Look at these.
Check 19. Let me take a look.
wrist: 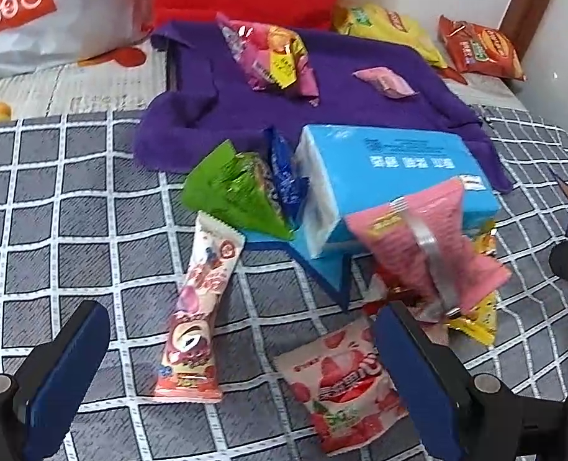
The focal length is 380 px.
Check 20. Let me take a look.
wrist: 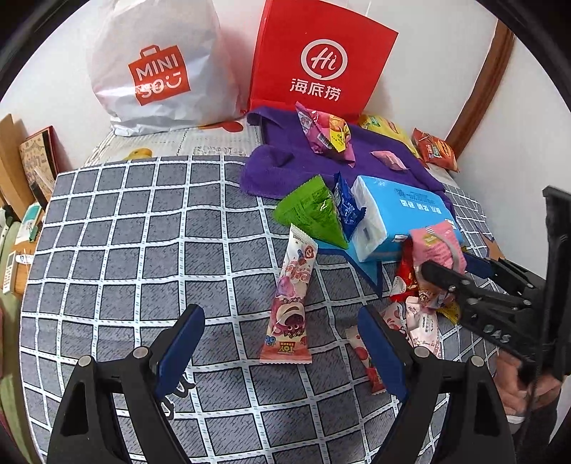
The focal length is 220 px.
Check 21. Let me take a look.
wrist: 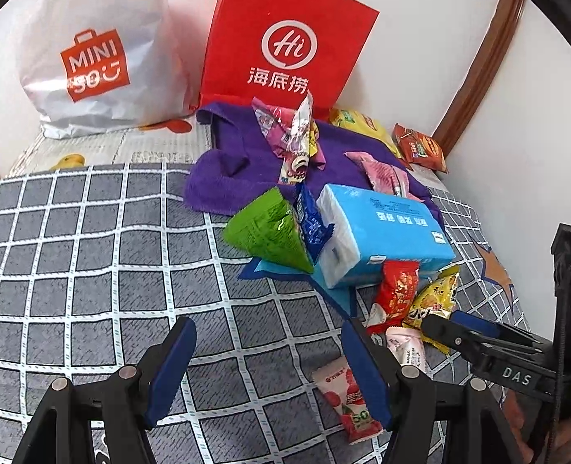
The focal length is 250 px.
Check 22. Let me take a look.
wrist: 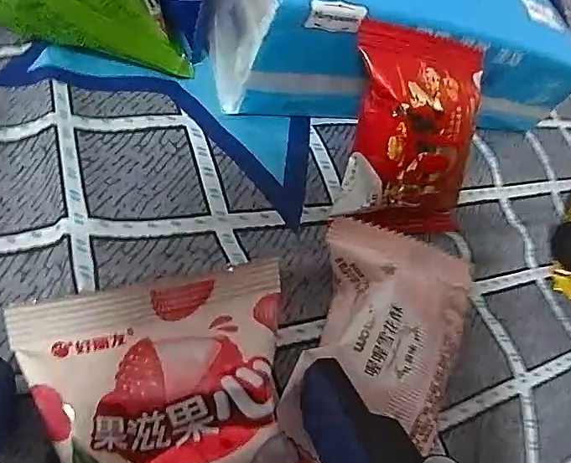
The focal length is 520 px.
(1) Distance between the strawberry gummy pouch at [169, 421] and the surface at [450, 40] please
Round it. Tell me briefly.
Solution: They're about 14 cm apart.
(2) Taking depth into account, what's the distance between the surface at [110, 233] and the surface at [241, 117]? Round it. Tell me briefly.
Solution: That's roughly 7 cm.
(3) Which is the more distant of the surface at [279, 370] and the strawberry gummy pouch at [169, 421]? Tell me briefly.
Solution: the surface at [279, 370]
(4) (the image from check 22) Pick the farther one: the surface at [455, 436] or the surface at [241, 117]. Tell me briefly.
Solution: The surface at [241, 117], by depth.
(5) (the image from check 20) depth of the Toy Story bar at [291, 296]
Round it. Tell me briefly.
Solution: That's 17 cm.
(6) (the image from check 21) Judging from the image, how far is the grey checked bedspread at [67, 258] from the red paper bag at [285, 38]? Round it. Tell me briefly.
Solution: Straight line: 38 cm.
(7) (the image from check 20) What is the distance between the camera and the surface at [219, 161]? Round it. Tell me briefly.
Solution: 26 cm from the camera.
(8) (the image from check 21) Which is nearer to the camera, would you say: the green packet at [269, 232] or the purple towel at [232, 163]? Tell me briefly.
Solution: The green packet is closer to the camera.
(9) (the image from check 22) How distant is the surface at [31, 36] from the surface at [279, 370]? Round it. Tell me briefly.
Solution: Approximately 14 cm.
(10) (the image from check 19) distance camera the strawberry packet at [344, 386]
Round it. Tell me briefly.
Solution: Somewhere near 21 cm.
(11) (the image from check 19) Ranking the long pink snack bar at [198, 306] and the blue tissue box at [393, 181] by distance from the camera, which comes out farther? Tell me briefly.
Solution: I'd go with the blue tissue box.
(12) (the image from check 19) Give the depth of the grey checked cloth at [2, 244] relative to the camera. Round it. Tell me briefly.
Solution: About 22 cm from the camera.
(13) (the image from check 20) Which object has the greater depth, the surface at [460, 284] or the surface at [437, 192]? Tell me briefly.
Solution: The surface at [437, 192] lies farther out.
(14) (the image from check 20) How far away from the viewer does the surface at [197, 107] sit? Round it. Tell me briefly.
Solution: It's roughly 29 cm from the lens.
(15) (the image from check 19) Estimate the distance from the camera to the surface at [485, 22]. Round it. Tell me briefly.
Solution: Approximately 61 cm.
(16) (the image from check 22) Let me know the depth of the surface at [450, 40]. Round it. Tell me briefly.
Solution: Around 16 cm.
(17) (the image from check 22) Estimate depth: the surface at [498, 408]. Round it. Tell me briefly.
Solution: 15 cm or so.
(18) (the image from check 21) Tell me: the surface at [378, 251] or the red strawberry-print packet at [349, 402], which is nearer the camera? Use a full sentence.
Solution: It looks like the red strawberry-print packet at [349, 402] is nearer.
